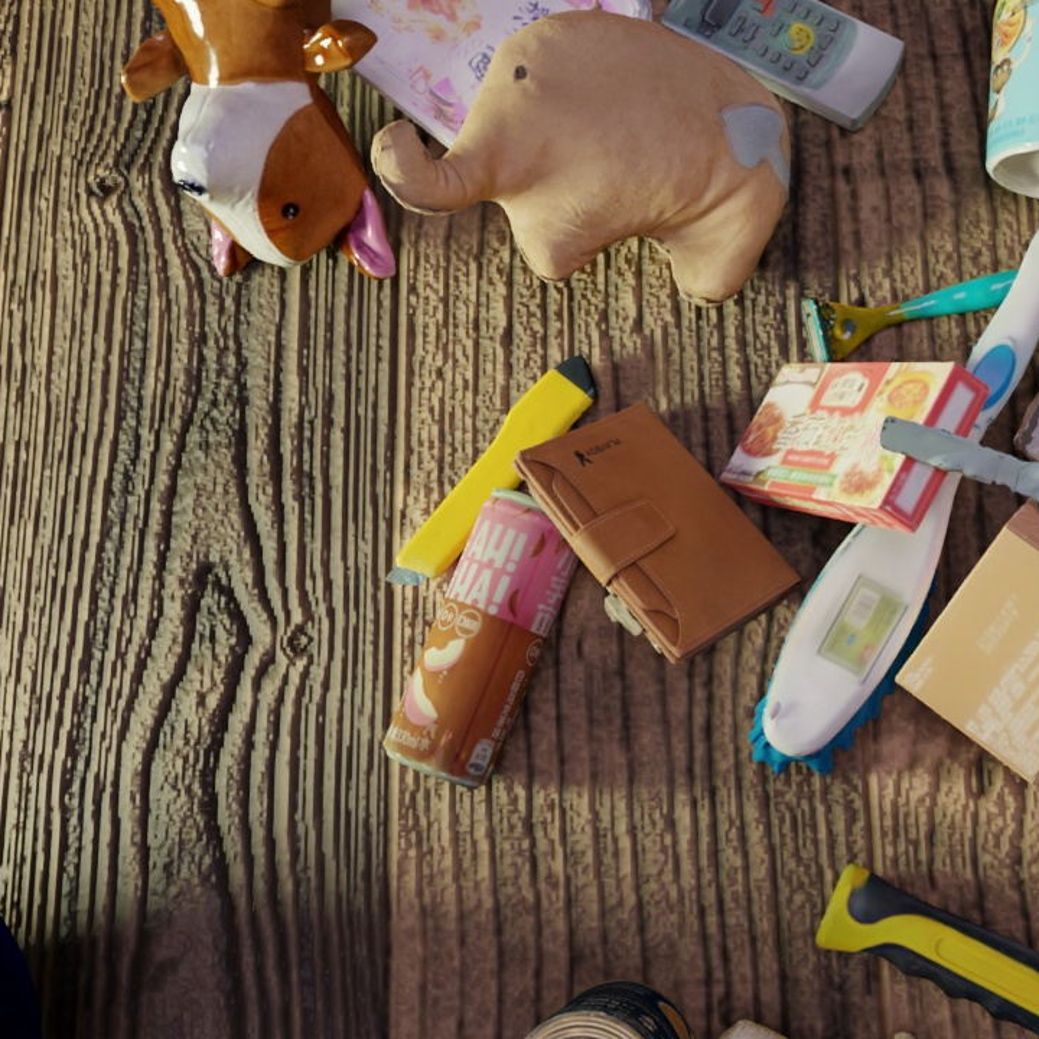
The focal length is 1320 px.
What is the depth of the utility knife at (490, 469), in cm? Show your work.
Edges: (587, 362), (395, 584)
True span parallel to the image plane ≈ 16.0 cm
Apparent span = sqrt((587 - 395)^2 + (584 - 362)^2) = 294 px
Depth = focal length * true span / apparent span = 1320 * 16.0 / 294 = 71.8 cm
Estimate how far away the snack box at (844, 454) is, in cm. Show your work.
Edges: (720, 479), (988, 390)
True span parallel to the image plane ≈ 13.7 cm
Apparent span = sqrt((988 - 720)^2 + (479 - 390)^2) = 282 px
Depth = focal length * true span / apparent span = 1320 * 13.7 / 282 = 64.1 cm
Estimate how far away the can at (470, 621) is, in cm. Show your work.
Edges: (536, 503), (428, 775)
True span parallel to the image plane ≈ 15.1 cm
Apparent span = sqrt((536 - 428)^2 + (775 - 503)^2) = 293 px
Depth = focal length * true span / apparent span = 1320 * 15.1 / 293 = 68.0 cm
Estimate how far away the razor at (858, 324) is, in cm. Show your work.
Edges: (802, 316), (1011, 286)
True span parallel to the image plane ≈ 11.3 cm
Apparent span = sqrt((1011 - 802)^2 + (316 - 286)^2) = 211 px
Depth = focal length * true span / apparent span = 1320 * 11.3 / 211 = 70.7 cm
